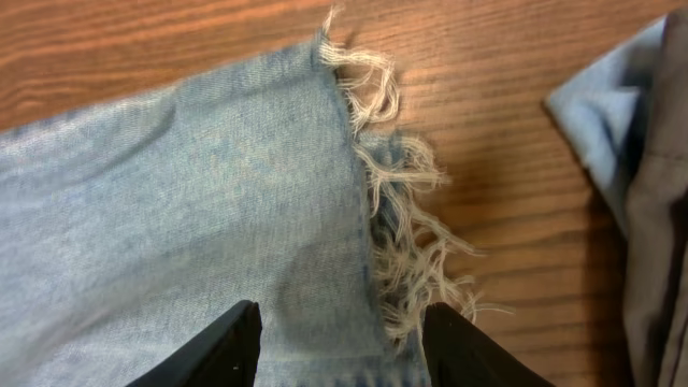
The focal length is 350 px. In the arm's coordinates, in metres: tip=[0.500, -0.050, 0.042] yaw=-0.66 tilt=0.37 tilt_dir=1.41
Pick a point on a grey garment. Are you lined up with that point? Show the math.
Grey garment: at (185, 204)
Where the gripper would land: (360, 270)
Error right in the picture ≈ -0.078 m
Error up in the picture ≈ 0.023 m
Picture right, in the arm's axes = (cos(yaw), sin(yaw)) = (cos(-0.66), sin(-0.66)) = (0.790, -0.613)
Picture up, in the arm's axes = (-sin(yaw), cos(yaw)) = (0.613, 0.790)
Move = error right * picture right + error up * picture up = -0.078 * (0.790, -0.613) + 0.023 * (0.613, 0.790) = (-0.048, 0.066) m
Target = tip + move = (0.500, -0.050) + (-0.048, 0.066) = (0.452, 0.016) m
Distance to move = sqrt((-0.048)^2 + 0.066^2) = 0.082 m
Lined up (within 0.02 m)? 0.082 >= 0.02, so no
